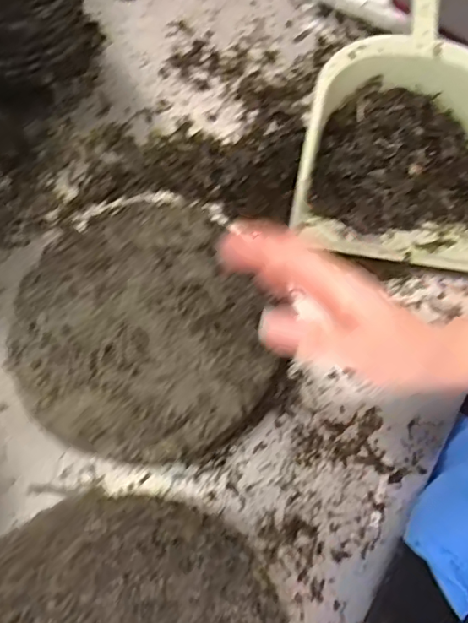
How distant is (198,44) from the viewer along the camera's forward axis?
2.180 feet

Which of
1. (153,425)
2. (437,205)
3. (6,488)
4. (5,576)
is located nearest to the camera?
(5,576)

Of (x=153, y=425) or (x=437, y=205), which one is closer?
(x=153, y=425)

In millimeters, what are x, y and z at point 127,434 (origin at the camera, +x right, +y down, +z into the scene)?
(-76, 86, 389)

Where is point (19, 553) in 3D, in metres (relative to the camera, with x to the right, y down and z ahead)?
(-0.135, 0.152, 0.351)

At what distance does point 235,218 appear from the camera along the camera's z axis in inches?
22.75

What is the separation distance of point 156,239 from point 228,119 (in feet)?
0.857

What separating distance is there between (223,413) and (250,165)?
0.986 ft

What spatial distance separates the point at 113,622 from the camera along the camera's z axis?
31.0cm

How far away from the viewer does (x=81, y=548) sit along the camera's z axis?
35.4cm

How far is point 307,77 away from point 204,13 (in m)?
0.169

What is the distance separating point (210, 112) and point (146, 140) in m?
0.085

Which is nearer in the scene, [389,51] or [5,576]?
[5,576]

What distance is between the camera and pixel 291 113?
2.054 feet

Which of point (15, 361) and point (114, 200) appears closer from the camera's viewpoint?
point (15, 361)

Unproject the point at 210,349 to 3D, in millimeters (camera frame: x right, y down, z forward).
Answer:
(-18, 28, 411)

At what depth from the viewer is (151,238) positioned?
17.00 inches

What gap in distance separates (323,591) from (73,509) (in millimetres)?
223

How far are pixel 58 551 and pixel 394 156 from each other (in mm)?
500

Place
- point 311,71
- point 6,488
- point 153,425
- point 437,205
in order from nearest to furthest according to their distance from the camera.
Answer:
point 153,425
point 6,488
point 437,205
point 311,71

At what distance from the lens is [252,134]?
62.1 cm

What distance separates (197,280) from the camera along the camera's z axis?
42.3 cm

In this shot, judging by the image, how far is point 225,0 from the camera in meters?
0.697
